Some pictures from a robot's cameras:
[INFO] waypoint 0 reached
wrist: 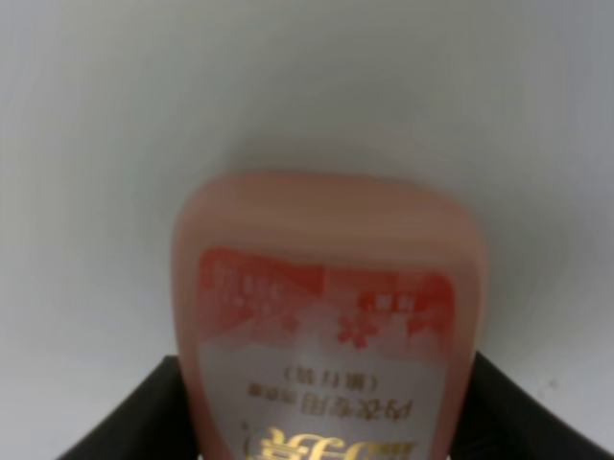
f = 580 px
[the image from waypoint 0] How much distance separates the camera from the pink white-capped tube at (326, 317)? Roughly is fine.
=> ~10 cm
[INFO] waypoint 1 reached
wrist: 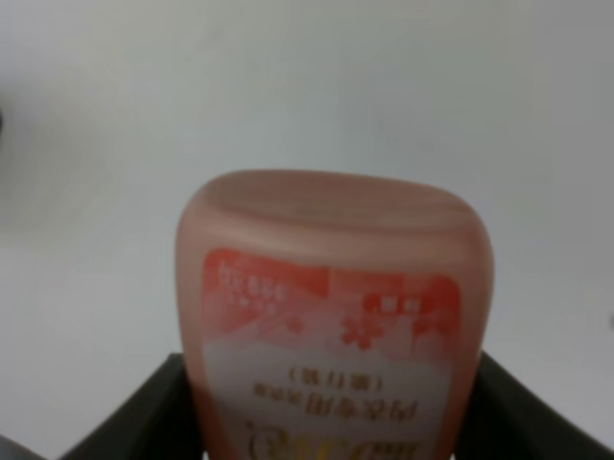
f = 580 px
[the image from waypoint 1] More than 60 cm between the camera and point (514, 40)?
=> nope
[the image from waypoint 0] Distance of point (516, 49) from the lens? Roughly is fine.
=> ~11 cm
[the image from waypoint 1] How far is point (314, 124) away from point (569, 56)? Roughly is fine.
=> ~12 cm
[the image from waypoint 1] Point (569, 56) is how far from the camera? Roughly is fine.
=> ~26 cm
